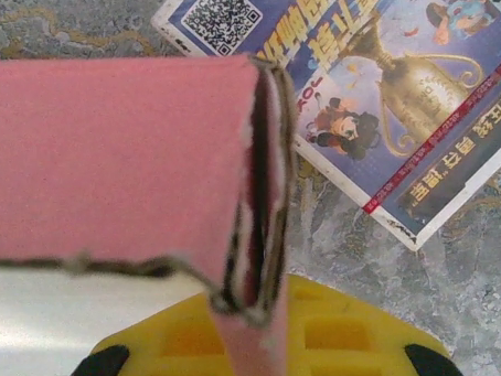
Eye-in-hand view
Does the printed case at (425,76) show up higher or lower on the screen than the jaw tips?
Higher
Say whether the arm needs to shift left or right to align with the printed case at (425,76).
Right
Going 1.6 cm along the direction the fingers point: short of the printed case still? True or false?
True
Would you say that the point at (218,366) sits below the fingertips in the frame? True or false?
True
